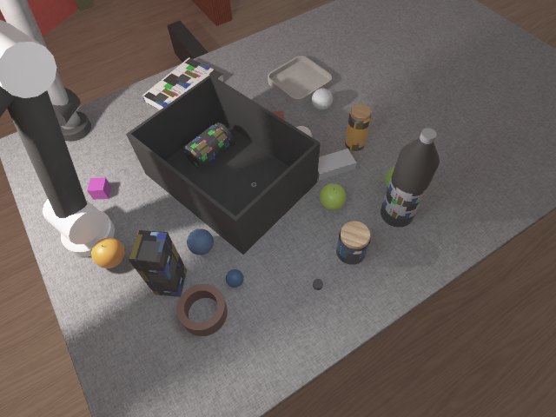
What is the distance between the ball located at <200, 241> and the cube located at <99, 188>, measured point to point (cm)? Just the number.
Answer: 34.8
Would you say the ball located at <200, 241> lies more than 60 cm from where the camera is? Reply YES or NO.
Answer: YES
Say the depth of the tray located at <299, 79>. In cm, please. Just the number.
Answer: 140.8
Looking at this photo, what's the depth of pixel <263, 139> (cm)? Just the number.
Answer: 120.4
